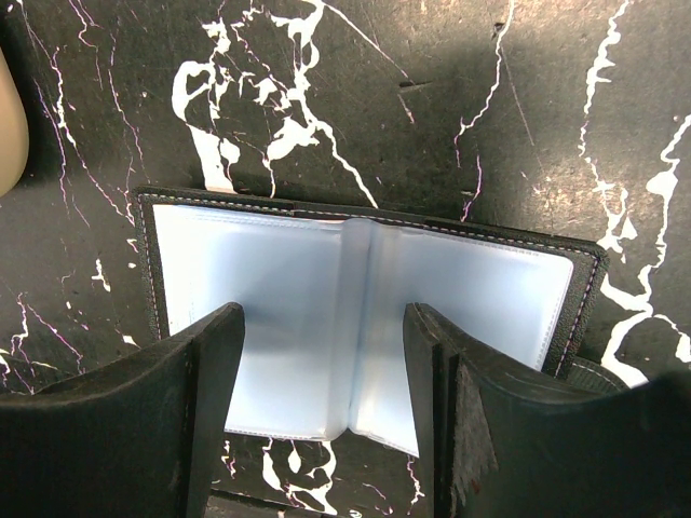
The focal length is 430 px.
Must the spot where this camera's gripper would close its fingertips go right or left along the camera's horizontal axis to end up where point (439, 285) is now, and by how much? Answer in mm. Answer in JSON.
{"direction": "right", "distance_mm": 39}

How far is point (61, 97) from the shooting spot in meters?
0.157

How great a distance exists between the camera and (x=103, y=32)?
0.143 metres

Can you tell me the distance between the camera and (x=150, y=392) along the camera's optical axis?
0.245 ft

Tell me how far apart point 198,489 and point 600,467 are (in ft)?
0.289

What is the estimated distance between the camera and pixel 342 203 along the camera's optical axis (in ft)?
0.480

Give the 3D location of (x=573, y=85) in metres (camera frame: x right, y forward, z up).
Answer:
(0.062, 0.115, 0.049)

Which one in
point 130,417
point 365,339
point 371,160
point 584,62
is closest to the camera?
point 130,417

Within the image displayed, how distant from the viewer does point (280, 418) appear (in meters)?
0.172

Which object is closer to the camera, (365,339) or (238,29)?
(238,29)

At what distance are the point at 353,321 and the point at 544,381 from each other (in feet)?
0.279

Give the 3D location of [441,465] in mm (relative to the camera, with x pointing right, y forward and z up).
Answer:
(22, 98, -47)

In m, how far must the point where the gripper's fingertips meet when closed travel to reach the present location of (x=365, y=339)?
0.022

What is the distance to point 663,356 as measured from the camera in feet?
0.459

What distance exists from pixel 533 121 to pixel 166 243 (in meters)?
0.121

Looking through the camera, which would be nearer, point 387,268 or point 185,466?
point 185,466

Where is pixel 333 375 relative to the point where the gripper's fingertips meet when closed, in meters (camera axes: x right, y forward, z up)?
(0.003, 0.014, -0.026)

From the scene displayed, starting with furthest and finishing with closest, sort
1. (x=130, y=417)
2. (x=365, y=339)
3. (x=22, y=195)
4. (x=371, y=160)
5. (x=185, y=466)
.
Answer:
(x=22, y=195), (x=365, y=339), (x=371, y=160), (x=185, y=466), (x=130, y=417)

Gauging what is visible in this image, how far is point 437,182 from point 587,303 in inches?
2.46

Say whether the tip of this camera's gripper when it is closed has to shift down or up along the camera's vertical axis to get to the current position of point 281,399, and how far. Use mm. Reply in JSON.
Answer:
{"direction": "down", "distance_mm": 37}

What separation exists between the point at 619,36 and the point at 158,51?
0.138 meters

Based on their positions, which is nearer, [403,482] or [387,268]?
[387,268]

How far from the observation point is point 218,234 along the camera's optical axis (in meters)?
0.136

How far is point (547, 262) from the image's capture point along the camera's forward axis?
0.130 metres

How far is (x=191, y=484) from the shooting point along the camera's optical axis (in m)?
0.094

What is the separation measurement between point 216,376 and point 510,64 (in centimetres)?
11.7

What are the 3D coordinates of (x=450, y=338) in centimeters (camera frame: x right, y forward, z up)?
(2.6, 10.5, -1.9)
